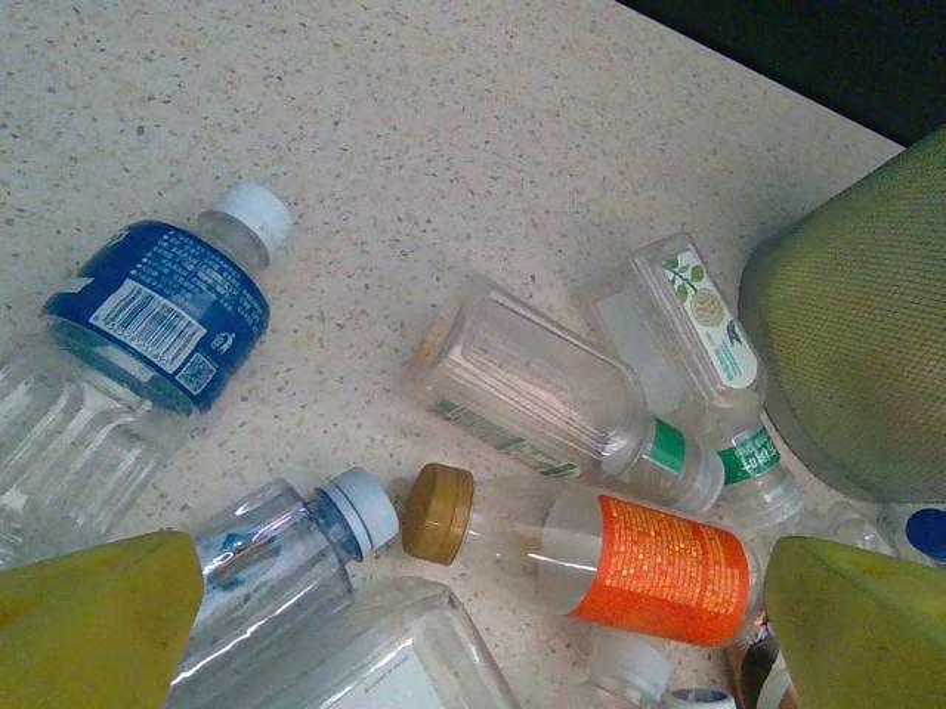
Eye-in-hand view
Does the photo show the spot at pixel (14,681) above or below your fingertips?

Below

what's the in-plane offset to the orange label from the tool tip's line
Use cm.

8.0cm right and 12.1cm down

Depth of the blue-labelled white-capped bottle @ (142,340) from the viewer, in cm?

Approximately 18.5cm

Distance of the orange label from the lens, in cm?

Approximately 24.0cm

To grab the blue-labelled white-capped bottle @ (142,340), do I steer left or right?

Left

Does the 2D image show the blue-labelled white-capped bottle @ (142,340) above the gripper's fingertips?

Yes

